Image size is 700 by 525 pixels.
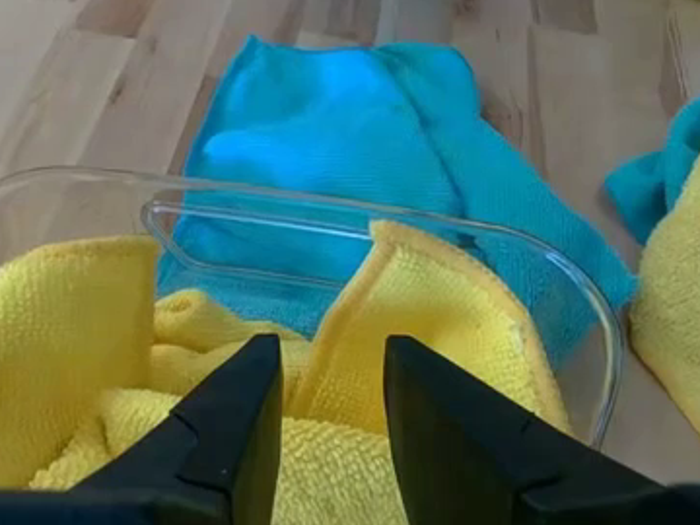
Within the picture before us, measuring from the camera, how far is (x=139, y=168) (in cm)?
29.6

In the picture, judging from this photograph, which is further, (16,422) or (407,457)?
(16,422)

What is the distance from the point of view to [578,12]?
407mm

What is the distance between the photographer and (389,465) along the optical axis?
0.137 m

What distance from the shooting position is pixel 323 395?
0.533ft

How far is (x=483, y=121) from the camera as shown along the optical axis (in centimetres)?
31.2

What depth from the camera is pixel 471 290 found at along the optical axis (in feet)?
0.536

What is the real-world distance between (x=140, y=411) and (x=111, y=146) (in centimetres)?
19.0

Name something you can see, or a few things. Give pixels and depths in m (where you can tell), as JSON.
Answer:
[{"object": "clear basket", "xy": [45, 205]}, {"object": "yellow towels", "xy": [45, 370], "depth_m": 0.149}]

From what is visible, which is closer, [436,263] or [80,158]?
[436,263]

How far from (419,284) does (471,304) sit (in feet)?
0.046

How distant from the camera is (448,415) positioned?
7.6 cm

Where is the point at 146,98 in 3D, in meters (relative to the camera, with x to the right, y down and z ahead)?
(-0.107, -0.086, 0.321)

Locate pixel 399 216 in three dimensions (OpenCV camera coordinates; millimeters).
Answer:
(19, -18, 257)

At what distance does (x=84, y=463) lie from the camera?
145mm

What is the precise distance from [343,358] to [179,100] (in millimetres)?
211

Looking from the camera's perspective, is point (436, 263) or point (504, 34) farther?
point (504, 34)

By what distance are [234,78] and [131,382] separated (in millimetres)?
207
